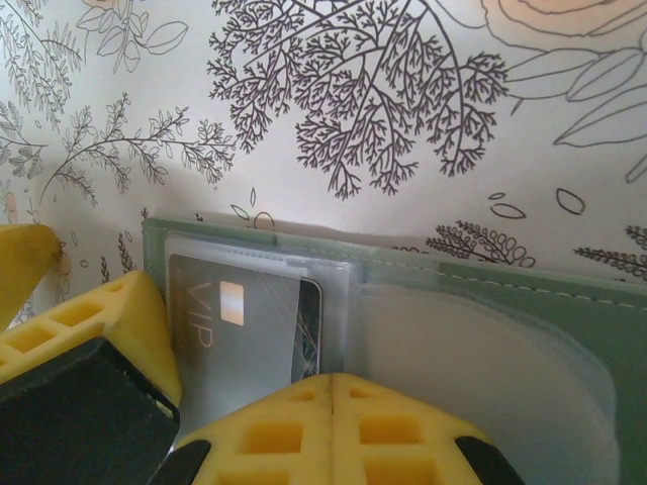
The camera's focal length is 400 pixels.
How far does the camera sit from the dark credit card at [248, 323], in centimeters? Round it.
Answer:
Depth: 11 centimeters.
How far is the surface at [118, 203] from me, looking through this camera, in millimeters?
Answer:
It's 147 millimeters away.
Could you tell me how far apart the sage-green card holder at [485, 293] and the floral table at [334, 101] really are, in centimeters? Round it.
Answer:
roughly 5 centimeters
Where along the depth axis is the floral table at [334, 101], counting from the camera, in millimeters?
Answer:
Close to 92 millimeters.
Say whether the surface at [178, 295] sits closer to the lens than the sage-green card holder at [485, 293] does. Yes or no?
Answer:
No
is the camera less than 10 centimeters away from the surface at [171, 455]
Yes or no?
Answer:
Yes
